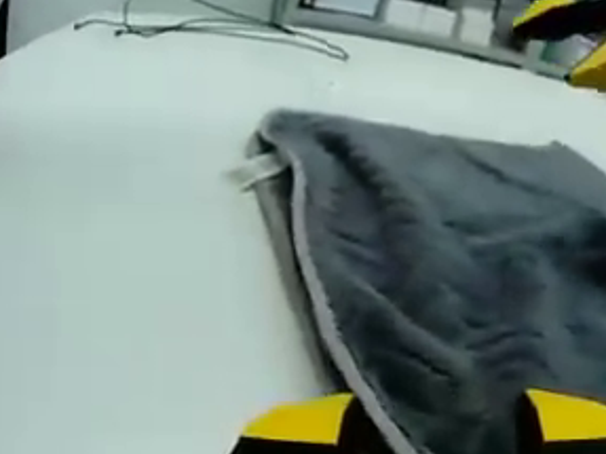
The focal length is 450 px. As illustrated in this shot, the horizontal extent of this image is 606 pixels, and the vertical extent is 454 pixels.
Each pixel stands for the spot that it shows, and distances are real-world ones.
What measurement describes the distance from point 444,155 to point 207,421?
0.977ft

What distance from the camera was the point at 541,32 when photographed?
8.85 inches

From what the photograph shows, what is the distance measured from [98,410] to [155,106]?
1.064 ft

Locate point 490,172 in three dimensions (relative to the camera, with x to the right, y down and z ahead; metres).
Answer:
(0.153, -0.045, 0.343)

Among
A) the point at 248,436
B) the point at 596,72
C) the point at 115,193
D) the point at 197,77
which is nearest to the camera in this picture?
the point at 248,436

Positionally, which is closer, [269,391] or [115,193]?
[269,391]

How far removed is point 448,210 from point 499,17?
3.094 m

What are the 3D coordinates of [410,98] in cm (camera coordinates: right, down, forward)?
(14.3, -17.7, 58.2)

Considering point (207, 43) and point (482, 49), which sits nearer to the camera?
point (207, 43)

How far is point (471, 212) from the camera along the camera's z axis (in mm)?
267

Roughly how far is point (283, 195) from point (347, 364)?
150 millimetres

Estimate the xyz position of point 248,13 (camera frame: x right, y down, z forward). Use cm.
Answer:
(-41.3, -130.2, 258.3)

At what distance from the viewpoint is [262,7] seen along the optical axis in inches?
101.15

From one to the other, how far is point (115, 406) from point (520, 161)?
389 mm

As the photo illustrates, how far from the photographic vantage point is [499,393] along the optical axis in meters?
0.136

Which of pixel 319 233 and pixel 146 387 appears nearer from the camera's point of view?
pixel 146 387

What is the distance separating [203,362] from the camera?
0.165m

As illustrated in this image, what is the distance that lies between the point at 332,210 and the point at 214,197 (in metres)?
0.076

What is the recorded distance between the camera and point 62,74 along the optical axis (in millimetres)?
462

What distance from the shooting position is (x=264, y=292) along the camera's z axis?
20.5 centimetres

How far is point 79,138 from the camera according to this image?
0.320 meters

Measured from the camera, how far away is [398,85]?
63.9cm

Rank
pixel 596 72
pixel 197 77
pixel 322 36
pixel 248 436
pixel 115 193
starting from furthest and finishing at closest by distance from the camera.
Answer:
pixel 322 36, pixel 197 77, pixel 115 193, pixel 596 72, pixel 248 436
